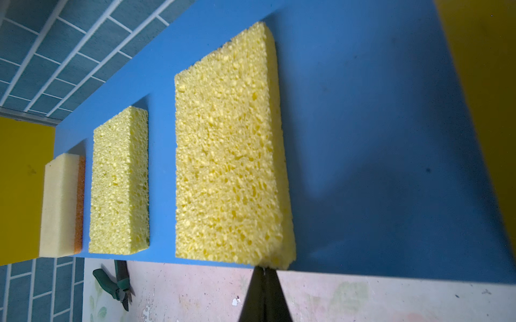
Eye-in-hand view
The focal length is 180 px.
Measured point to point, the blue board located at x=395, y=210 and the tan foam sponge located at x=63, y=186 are 33 cm apart.
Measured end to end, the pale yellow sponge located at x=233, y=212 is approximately 12 cm.
